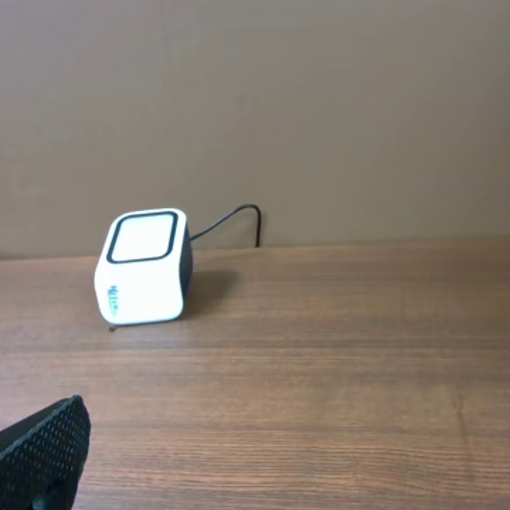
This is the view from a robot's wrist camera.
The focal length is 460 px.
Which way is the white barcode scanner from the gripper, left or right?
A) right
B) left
B
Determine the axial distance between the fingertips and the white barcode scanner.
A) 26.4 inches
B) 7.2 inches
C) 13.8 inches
C
